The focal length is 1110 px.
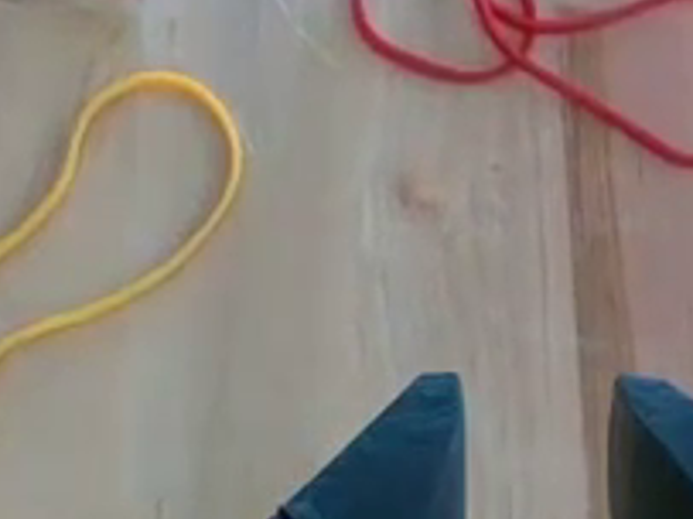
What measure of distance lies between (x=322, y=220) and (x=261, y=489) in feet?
0.173

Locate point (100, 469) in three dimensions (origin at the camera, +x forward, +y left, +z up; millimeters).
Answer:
(197, 42, -36)

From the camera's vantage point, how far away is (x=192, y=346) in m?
0.206

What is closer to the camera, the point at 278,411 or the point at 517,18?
the point at 278,411

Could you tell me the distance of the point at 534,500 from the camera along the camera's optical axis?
20.8cm

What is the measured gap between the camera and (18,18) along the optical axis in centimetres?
21.9

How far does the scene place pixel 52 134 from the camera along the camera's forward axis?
21.4 cm

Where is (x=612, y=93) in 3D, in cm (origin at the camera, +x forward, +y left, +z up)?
(23.8, -5.8, 3.6)

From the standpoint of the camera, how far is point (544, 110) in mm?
234

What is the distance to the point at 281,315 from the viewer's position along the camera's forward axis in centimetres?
21.1

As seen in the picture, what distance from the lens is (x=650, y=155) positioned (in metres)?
0.235

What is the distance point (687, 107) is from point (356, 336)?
0.092m

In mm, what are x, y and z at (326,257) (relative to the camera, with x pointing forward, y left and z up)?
(216, 3, 0)

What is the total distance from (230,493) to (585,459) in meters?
0.068

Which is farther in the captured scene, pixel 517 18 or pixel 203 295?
pixel 517 18

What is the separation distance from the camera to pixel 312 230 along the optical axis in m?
0.217

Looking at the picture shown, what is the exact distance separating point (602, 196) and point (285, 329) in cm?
7.3

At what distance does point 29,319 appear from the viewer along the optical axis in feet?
0.666

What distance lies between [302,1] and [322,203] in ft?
0.145

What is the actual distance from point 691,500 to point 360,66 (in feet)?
0.528
